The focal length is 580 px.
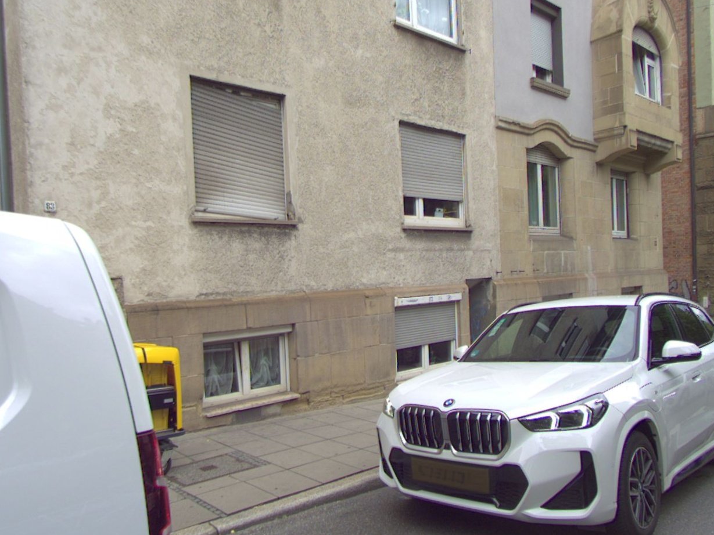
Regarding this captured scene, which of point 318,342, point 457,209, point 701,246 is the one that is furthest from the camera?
point 701,246

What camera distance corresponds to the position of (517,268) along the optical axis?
11961 millimetres

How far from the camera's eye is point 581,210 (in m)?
14.0

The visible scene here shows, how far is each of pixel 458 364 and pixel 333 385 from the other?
344cm

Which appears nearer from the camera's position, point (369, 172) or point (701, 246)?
point (369, 172)

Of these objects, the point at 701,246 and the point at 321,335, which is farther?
the point at 701,246

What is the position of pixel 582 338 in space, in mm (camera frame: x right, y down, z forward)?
(2309, 712, 6217)

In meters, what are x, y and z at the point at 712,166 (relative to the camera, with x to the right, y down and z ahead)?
(12.16, -3.32, 21.60)

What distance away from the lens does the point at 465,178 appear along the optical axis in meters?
10.9

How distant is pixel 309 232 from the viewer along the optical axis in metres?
8.07

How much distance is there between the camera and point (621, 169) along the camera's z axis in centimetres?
1638

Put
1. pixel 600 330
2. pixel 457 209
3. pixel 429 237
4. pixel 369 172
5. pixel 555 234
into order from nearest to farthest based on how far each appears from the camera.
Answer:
pixel 600 330, pixel 369 172, pixel 429 237, pixel 457 209, pixel 555 234

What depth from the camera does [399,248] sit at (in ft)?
30.9

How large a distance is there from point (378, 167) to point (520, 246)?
4.35 meters

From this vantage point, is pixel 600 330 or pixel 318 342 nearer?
pixel 600 330

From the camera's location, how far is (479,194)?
36.4 feet

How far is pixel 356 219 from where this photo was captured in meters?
8.73

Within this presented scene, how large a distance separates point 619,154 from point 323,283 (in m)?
10.1

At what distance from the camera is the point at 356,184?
8748 millimetres

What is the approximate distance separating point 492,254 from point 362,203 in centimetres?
360

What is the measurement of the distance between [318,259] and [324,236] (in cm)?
33

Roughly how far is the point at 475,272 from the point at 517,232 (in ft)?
5.64

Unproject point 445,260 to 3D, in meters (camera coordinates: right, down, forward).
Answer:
(1.51, -0.11, 10.25)
